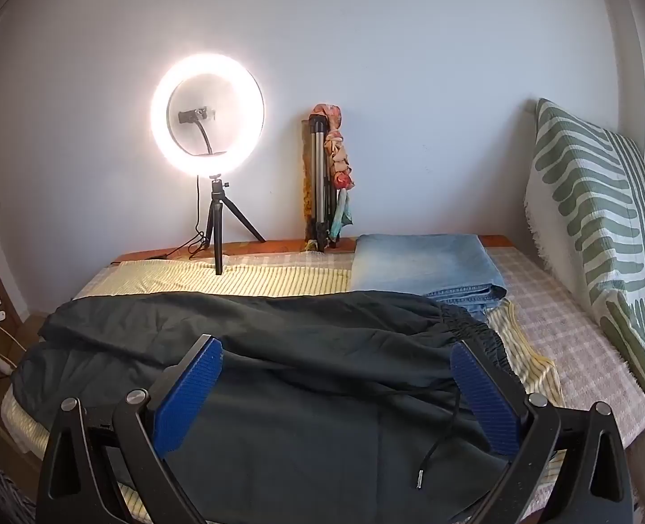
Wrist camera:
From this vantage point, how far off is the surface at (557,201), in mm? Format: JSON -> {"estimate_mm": 451}
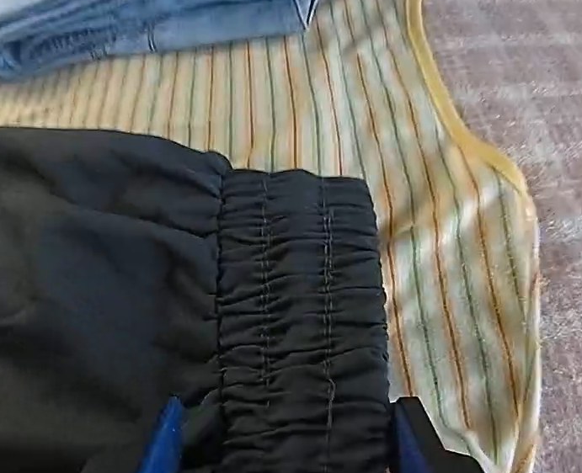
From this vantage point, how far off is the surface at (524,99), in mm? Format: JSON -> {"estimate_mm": 229}
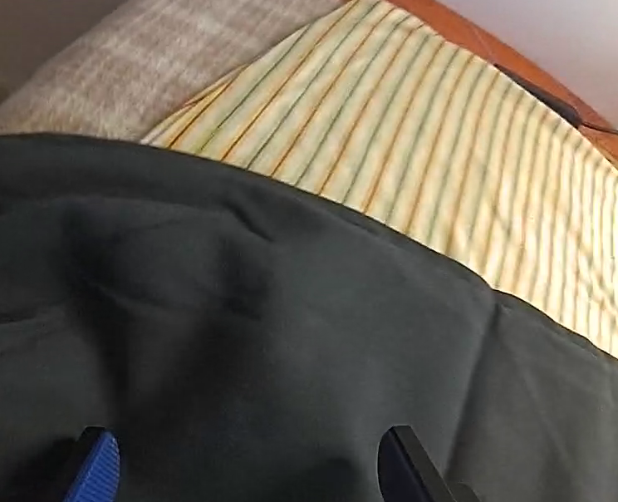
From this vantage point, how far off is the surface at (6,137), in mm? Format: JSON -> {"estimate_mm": 136}
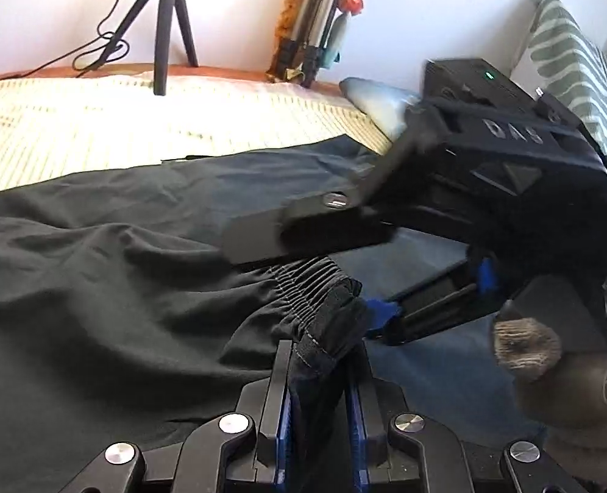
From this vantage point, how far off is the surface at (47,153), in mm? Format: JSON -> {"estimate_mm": 244}
